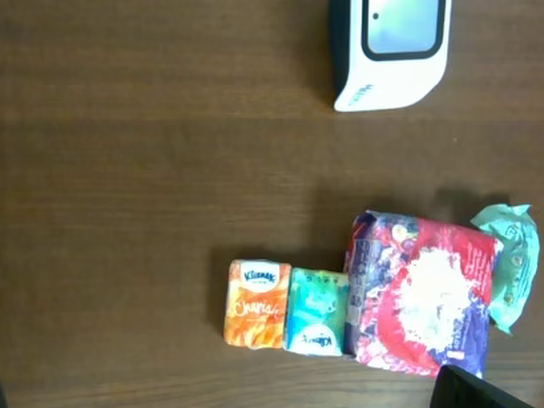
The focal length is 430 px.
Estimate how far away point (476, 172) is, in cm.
44.0
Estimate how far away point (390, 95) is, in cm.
40.1
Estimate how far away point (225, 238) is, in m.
0.407
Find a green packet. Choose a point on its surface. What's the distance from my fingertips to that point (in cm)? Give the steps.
Where the fingertips would meet: pixel (217, 392), depth ≈ 9.5 cm
Green packet: pixel (506, 221), depth ≈ 38.9 cm
Forward = object depth - fingertip depth = 38.9 - 9.5 = 29.4 cm
Right of the fingertips ≈ 25.9 cm
Down from the fingertips ≈ -5.1 cm
Distance = √(forward² + right² + down²) = √(29.4² + 25.9² + (-5.1)²) = 39.5 cm
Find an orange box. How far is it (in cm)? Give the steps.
Pixel: (257, 293)
Opposite edges: (251, 347), (261, 261)
Apparent size = √((261 - 251)² + (347 - 261)²) = 87 px
Actual size ≈ 7.6 cm
Distance = focal length × actual size / apparent size = 430 × 7.6 / 87 = 37.6 cm
